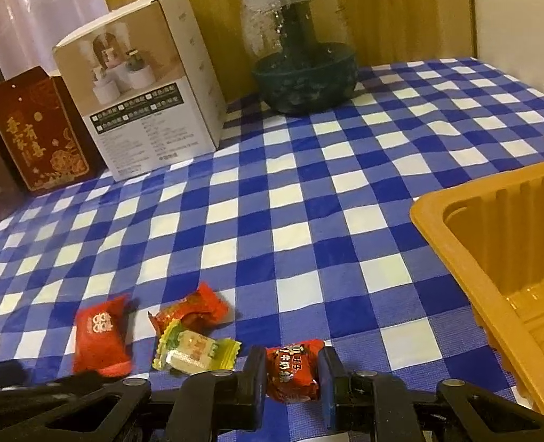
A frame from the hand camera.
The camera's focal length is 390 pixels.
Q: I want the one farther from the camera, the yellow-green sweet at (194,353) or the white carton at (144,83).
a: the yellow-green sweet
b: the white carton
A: b: the white carton
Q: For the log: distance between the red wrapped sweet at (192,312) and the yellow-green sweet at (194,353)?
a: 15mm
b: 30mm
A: b: 30mm
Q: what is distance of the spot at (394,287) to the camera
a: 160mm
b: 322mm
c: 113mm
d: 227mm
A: d: 227mm
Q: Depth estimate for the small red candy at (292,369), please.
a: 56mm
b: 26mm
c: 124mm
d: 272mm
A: c: 124mm
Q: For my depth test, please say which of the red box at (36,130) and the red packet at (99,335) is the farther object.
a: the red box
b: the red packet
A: a: the red box
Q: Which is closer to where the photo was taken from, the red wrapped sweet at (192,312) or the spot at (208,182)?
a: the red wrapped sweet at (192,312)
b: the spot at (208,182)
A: a: the red wrapped sweet at (192,312)
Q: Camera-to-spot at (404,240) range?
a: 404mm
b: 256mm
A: b: 256mm
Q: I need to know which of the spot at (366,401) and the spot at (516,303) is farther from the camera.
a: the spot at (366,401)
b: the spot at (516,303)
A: b: the spot at (516,303)
